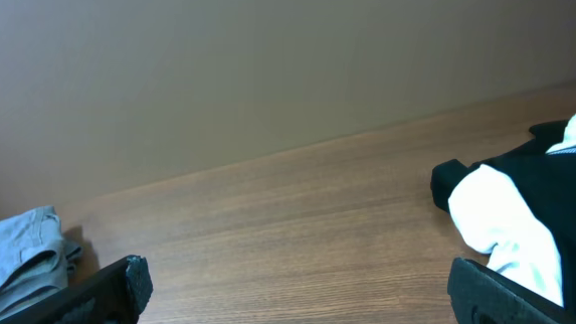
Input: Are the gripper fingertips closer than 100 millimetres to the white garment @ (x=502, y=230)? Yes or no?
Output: no
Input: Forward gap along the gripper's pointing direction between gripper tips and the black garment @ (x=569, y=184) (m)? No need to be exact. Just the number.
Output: 0.21
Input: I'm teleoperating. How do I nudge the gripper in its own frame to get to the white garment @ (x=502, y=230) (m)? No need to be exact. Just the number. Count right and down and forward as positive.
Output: (0.18, 0.11, 0.16)
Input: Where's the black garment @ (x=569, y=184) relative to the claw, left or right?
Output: right
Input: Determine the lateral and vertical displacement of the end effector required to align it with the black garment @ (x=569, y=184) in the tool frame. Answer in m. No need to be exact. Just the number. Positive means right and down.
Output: (0.27, 0.09)
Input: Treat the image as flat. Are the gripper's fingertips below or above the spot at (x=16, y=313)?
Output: above
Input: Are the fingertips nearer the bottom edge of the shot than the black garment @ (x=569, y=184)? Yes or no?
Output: yes
